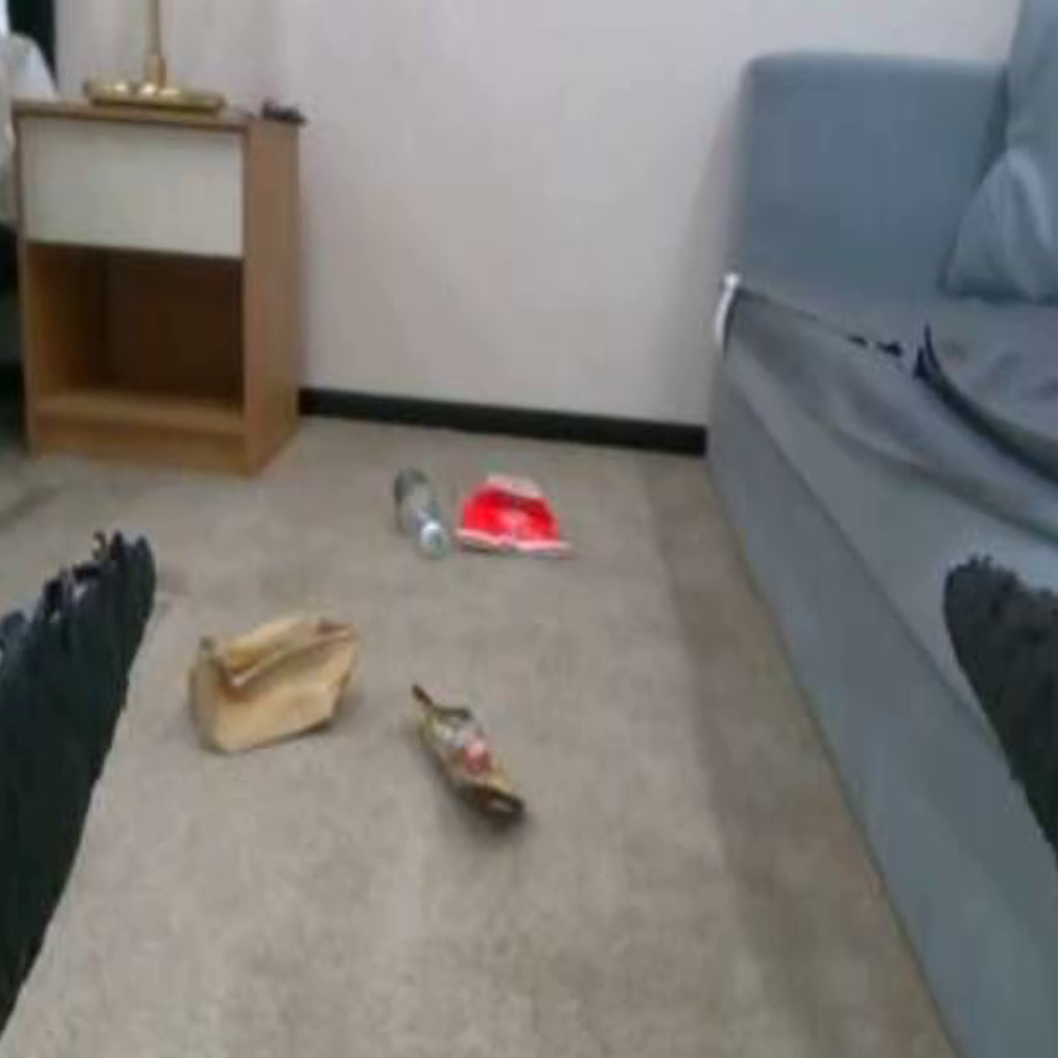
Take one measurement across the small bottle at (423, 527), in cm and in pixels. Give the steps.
Real size ≈ 13.7 cm
Edges: (403, 471), (434, 558)
Size in the image = √((434 − 403)² + (558 − 471)²) = 92 px
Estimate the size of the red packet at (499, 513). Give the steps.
Real size ≈ 14.4 cm
Edges: (458, 510), (554, 517)
Size in the image = √((554 − 458)² + (517 − 510)²) = 96 px
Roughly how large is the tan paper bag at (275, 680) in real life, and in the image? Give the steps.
Real size ≈ 16.7 cm
Edges: (191, 704), (355, 659)
Size in the image = √((355 − 191)² + (704 − 659)²) = 170 px
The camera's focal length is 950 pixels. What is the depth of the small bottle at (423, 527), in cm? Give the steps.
Distance = focal length × real size ÷ size in the image = 950 × 13.7 ÷ 92 = 141.5 cm
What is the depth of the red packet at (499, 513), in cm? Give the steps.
Distance = focal length × real size ÷ size in the image = 950 × 14.4 ÷ 96 = 142.5 cm
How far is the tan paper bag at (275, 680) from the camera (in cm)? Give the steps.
Distance = focal length × real size ÷ size in the image = 950 × 16.7 ÷ 170 = 93.3 cm
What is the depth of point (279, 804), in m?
0.85
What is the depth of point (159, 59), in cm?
160.2
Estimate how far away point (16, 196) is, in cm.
153.9
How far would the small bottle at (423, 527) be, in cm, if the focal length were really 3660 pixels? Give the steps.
Distance = focal length × real size ÷ size in the image = 3660 × 13.7 ÷ 92 = 545.0 cm
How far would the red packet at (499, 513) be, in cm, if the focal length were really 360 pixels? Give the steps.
Distance = focal length × real size ÷ size in the image = 360 × 14.4 ÷ 96 = 54.0 cm
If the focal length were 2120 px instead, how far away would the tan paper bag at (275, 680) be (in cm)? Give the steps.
Distance = focal length × real size ÷ size in the image = 2120 × 16.7 ÷ 170 = 208.3 cm
